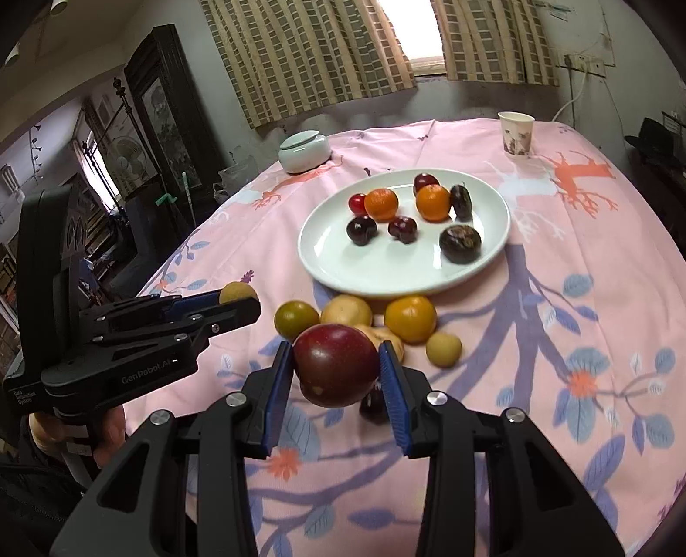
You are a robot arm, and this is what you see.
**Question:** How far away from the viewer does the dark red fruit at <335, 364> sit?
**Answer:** That's 0.106 m.

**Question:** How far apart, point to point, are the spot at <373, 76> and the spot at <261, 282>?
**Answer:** Estimated: 1.041 m.

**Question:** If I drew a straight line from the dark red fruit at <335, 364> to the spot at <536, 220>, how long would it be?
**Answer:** Somewhere around 0.310 m.

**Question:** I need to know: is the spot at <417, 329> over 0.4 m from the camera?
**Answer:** No.

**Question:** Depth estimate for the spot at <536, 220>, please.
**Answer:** About 0.264 m.

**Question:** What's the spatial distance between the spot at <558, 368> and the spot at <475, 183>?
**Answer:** They're about 0.256 m apart.

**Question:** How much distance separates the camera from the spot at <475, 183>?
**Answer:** Roughly 0.312 m.

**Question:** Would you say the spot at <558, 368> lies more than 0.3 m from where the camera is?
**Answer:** No.

